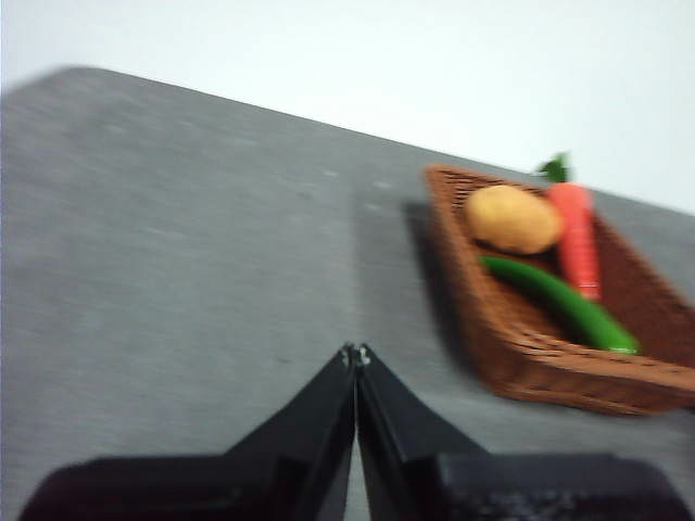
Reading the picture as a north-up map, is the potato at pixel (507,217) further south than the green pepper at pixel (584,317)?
no
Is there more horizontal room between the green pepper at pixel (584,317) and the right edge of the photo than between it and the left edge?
no
